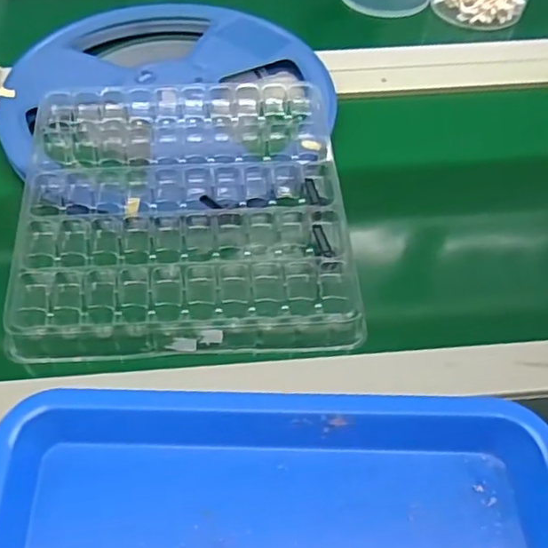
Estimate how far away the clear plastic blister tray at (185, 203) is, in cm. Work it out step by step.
Edges: (4, 301), (362, 301)
True size ≈ 28.9 cm
Size in pixels = 362 − 4 = 358 px
Focal length ≈ 600 px
Distance = focal length × true size ÷ size in pixels = 600 × 28.9 ÷ 358 = 48.4 cm
